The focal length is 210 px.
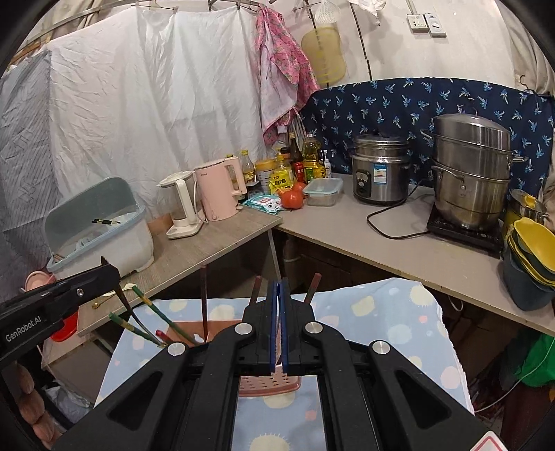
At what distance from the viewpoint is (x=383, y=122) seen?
837 millimetres

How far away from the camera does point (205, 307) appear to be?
0.273m

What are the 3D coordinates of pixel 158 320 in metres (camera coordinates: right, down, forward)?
(-0.307, 0.223, 0.455)

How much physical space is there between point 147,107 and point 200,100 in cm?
26.7

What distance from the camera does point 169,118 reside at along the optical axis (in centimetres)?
74.7

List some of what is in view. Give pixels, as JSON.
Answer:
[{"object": "chopsticks", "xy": [256, 290]}]

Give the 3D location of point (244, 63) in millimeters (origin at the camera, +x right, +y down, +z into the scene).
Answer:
(-182, -880, 850)

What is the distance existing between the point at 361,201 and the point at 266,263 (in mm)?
486

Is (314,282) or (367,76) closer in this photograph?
(314,282)

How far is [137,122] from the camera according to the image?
0.630 meters

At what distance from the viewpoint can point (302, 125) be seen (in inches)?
43.63

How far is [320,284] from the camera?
94.9 centimetres

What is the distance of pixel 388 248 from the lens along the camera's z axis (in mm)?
547

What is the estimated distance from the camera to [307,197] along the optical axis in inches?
34.46

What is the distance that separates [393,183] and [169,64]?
3.556ft

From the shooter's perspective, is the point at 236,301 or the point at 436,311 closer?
the point at 436,311

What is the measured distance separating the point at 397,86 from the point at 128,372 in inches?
53.14
